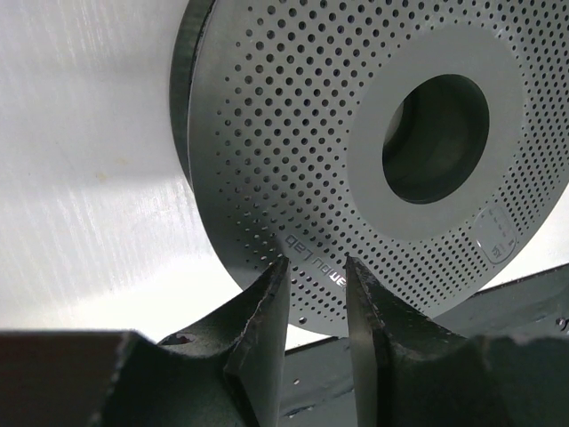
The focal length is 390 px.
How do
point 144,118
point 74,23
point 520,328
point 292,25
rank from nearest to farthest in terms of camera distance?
point 292,25 < point 74,23 < point 144,118 < point 520,328

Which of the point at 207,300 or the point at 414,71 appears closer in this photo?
the point at 414,71

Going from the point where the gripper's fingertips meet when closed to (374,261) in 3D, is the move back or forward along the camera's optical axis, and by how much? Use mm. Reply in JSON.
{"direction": "forward", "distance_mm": 22}

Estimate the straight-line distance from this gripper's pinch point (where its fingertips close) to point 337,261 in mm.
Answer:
20

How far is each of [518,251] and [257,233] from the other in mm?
154

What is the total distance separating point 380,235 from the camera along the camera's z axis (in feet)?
0.540

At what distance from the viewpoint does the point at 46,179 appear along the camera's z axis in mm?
185

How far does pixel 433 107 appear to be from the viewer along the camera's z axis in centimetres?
17.2

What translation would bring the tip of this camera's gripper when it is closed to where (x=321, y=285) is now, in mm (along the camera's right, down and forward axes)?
(4, 10, 20)

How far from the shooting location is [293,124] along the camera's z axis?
129 millimetres

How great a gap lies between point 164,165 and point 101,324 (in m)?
0.099

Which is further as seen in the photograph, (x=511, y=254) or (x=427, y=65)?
(x=511, y=254)

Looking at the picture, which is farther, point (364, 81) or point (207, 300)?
point (207, 300)

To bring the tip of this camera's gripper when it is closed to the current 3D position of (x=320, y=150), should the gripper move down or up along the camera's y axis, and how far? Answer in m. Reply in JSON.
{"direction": "up", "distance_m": 0.044}

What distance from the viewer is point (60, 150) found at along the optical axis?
7.16 inches

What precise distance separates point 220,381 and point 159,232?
171 mm

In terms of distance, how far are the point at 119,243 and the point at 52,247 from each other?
0.096 ft

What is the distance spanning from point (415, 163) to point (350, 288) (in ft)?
0.301

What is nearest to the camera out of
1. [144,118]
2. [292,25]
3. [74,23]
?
[292,25]

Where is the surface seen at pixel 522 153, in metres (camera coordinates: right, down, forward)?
(0.111, -0.028, 0.171)

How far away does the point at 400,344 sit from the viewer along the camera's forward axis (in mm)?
64

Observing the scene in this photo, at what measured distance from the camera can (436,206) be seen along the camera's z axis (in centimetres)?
17.0

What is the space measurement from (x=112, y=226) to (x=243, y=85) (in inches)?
4.75

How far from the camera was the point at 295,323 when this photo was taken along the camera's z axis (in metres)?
0.173

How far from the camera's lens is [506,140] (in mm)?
165

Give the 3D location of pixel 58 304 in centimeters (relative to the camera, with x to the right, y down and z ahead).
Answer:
(-11.7, 4.8, 21.2)

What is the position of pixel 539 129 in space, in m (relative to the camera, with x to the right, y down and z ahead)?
(0.119, -0.039, 0.169)
